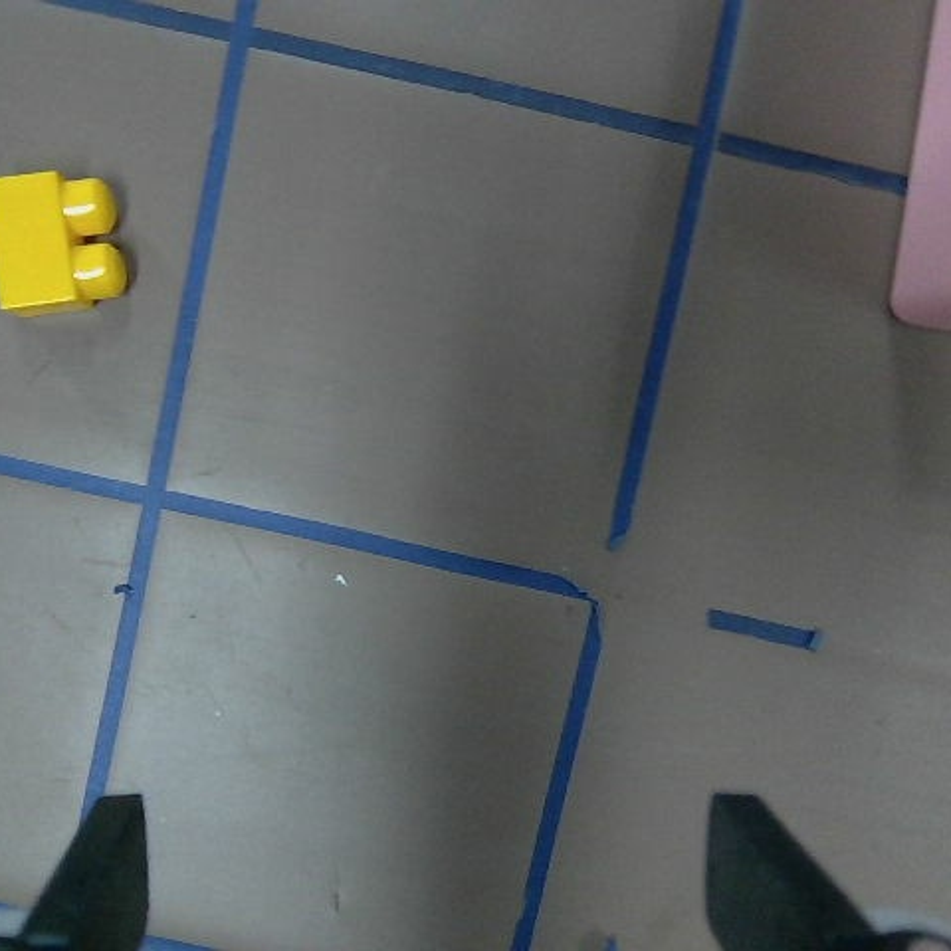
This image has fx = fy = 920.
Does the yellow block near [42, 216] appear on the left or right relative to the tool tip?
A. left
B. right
A.
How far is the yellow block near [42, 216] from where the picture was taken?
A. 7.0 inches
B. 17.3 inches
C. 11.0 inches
B.
